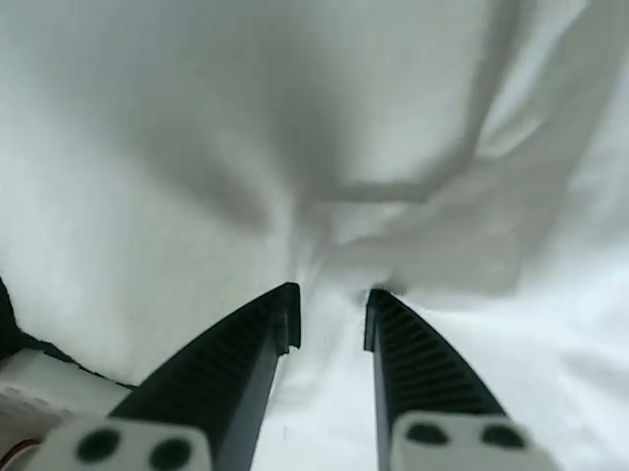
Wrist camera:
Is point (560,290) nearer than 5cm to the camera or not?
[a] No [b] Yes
[a] No
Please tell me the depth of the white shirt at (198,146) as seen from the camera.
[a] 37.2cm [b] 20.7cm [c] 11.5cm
[c] 11.5cm
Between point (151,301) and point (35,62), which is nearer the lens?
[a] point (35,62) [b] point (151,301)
[a] point (35,62)
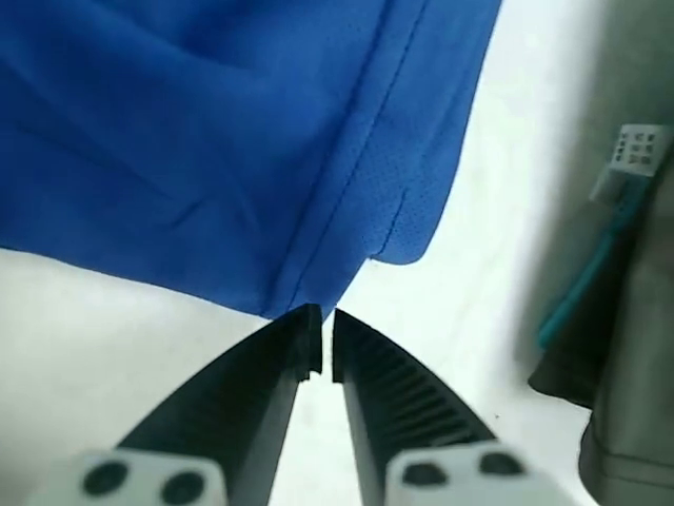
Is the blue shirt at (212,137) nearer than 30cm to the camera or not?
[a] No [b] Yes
[b] Yes
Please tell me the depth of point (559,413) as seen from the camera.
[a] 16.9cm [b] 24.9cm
[a] 16.9cm
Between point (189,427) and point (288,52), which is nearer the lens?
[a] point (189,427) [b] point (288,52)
[a] point (189,427)
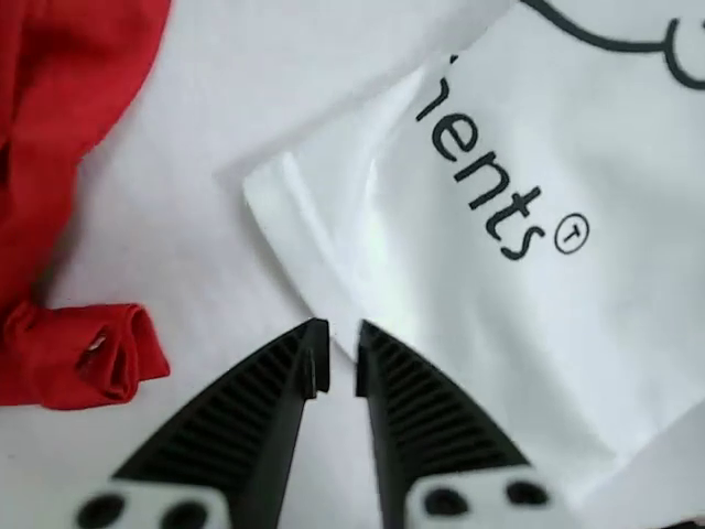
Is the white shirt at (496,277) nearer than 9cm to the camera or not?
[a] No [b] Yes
[a] No
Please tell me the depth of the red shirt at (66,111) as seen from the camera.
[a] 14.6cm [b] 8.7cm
[a] 14.6cm
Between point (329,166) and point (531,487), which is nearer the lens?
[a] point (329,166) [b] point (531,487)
[b] point (531,487)
